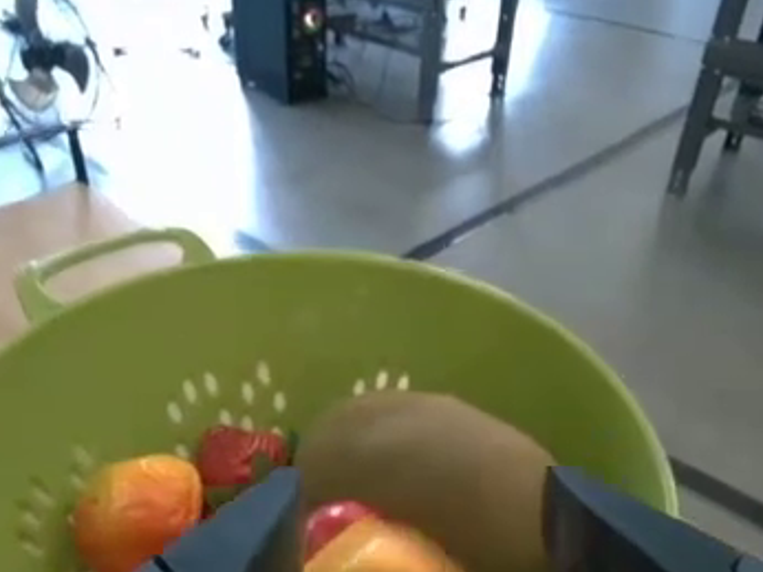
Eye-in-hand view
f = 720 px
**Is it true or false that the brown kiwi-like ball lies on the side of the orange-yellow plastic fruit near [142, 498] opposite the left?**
True

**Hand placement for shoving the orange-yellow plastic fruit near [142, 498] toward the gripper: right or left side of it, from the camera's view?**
Left

